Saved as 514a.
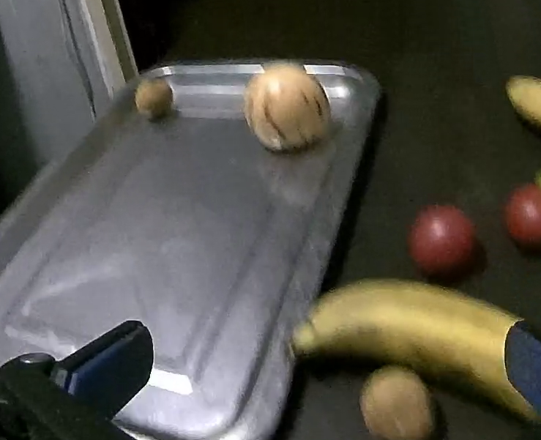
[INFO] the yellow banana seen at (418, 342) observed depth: 20.1cm.
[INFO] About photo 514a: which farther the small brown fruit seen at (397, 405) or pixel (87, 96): Pixel (87, 96).
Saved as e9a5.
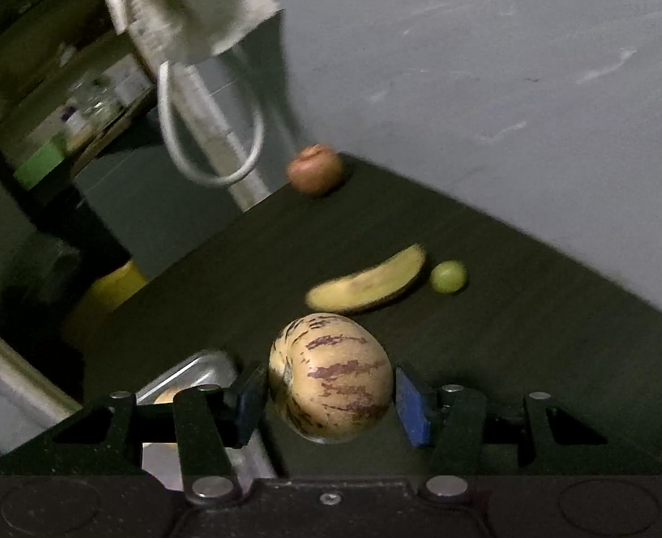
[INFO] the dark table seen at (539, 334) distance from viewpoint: 25.7cm.
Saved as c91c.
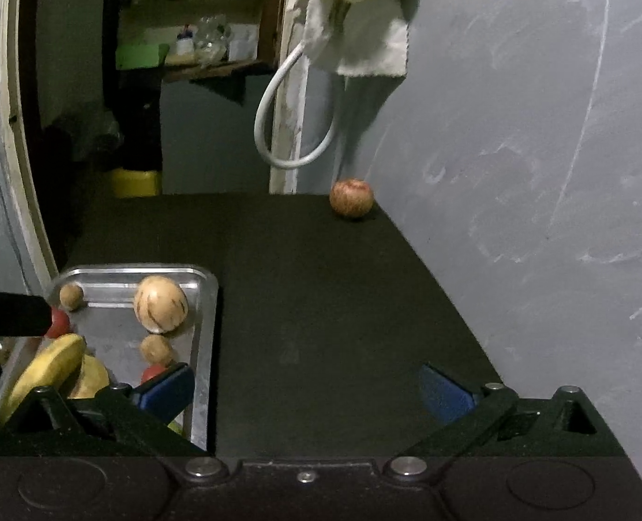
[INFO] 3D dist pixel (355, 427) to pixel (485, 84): 37.7cm.
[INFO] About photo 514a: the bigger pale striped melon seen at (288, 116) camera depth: 32.9cm.
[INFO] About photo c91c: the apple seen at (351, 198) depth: 52.3cm.
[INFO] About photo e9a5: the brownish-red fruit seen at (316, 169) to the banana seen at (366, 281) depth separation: 15.8cm.
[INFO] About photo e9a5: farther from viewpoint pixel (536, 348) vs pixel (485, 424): Pixel (536, 348).
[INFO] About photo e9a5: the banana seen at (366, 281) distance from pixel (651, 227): 22.7cm.
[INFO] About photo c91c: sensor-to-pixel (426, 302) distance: 40.8cm.
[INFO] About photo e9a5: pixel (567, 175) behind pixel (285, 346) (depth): 11.4cm.
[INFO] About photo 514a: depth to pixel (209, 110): 41.0cm.
